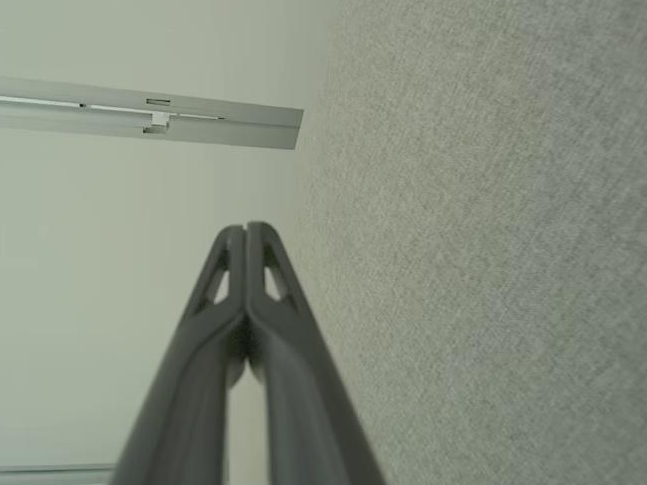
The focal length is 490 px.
(1) what is distance of the point at [276, 53] to the camera
Reply in plain English.
Solution: The point at [276, 53] sits 68.7 centimetres from the camera.
(2) what is distance of the point at [213, 99] to the camera
Reply in plain English.
Solution: The point at [213, 99] sits 70.4 centimetres from the camera.
(3) what is distance of the point at [558, 145] to the camera
Reply in plain English.
Solution: The point at [558, 145] sits 17.2 centimetres from the camera.
(4) what is distance of the point at [181, 55] to the camera
Reply in plain English.
Solution: The point at [181, 55] sits 64.9 centimetres from the camera.
(5) what is distance of the point at [203, 52] to the camera
Reply in plain English.
Solution: The point at [203, 52] sits 65.6 centimetres from the camera.
(6) what is distance of the point at [619, 165] to the camera
Reply in plain English.
Solution: The point at [619, 165] sits 15.4 centimetres from the camera.
(7) Say the depth of the point at [488, 215]. Reply in plain English.
Solution: The distance between the camera and the point at [488, 215] comes out to 20.0 centimetres.
